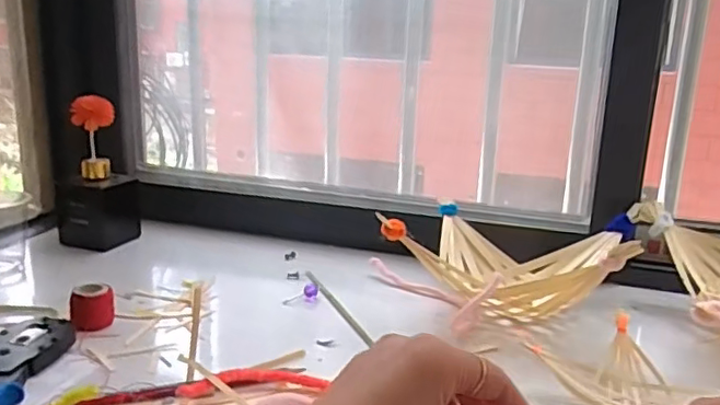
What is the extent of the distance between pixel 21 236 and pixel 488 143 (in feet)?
1.915

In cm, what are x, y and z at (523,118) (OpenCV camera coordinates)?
(21.0, -10.7, 81.4)

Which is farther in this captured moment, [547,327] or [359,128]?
[359,128]

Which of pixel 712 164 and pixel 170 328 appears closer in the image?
pixel 170 328

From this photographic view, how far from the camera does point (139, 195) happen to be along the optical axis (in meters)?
0.784

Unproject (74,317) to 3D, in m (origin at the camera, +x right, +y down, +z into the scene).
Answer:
(-0.243, 0.098, 0.540)

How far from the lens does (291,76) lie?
0.899m

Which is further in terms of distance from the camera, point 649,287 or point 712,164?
point 712,164

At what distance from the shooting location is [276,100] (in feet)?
2.997

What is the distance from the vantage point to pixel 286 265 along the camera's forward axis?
71.3 centimetres

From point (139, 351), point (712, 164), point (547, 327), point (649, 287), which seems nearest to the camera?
point (139, 351)

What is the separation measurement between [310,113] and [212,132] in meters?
0.163

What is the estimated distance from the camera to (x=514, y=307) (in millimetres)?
542

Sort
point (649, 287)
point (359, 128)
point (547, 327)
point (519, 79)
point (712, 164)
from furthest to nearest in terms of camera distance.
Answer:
1. point (712, 164)
2. point (359, 128)
3. point (519, 79)
4. point (649, 287)
5. point (547, 327)

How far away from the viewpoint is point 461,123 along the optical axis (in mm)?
842

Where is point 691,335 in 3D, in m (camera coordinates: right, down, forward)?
(0.296, 0.119, 0.569)

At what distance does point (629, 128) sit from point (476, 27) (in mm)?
251

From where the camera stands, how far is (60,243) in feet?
2.471

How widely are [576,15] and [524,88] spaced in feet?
0.338

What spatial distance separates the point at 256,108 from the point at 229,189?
17.1 cm

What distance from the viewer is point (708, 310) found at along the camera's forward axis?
0.484 m

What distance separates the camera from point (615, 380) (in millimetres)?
476

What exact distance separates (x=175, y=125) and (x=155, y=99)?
47 millimetres
